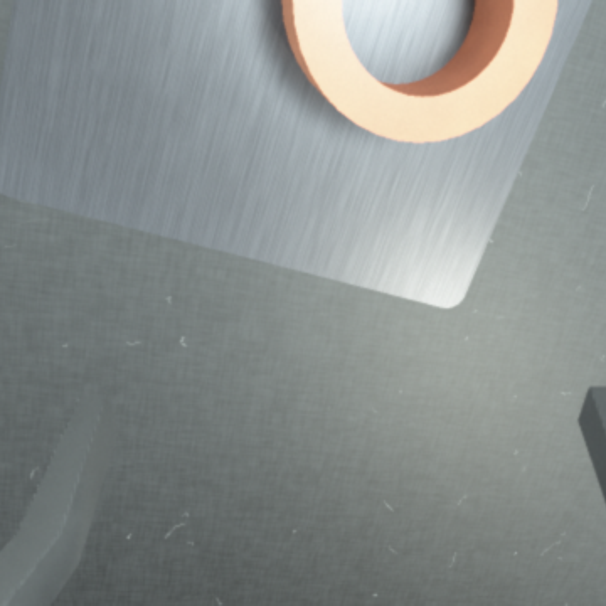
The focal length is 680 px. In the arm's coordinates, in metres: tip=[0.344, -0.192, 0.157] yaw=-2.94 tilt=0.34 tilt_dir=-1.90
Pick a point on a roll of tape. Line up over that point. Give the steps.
Roll of tape: pixel (433, 98)
Where the gripper would land: (259, 139)
Error right in the picture: about 0.075 m
Error up in the picture: about 0.023 m
Picture right, in the arm's axes = (cos(yaw), sin(yaw)) = (cos(-2.94), sin(-2.94)) = (-0.980, -0.200)
Picture up, in the arm's axes = (-sin(yaw), cos(yaw)) = (0.200, -0.980)
Move = error right * picture right + error up * picture up = 0.075 * (-0.980, -0.200) + 0.023 * (0.200, -0.980) = (-0.069, -0.038) m
New position = tip + move = (0.344, -0.192) + (-0.069, -0.038) = (0.275, -0.230) m
Distance to move = sqrt((-0.069)^2 + (-0.038)^2) = 0.079 m
Lined up before the move (within 0.02 m)? 0.079 >= 0.02, so no
